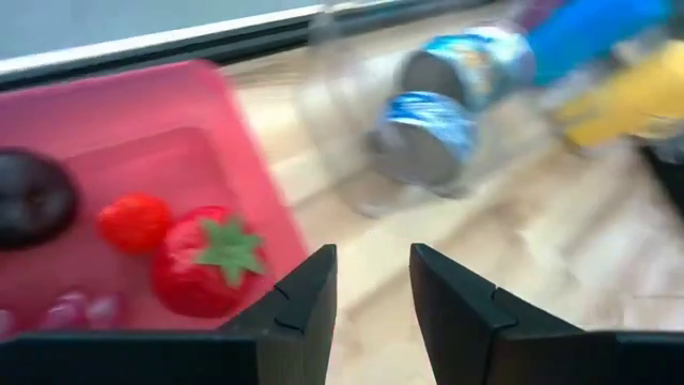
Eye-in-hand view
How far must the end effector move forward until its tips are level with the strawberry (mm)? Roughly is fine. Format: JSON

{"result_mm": 68}

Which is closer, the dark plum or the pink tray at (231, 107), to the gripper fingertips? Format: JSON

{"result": "pink tray"}

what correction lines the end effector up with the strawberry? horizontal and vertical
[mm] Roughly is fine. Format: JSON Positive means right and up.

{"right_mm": -85, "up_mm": -44}

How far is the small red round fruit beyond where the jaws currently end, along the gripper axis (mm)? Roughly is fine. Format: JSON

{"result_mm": 81}

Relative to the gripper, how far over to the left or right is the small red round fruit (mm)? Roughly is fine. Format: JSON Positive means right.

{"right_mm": -129}

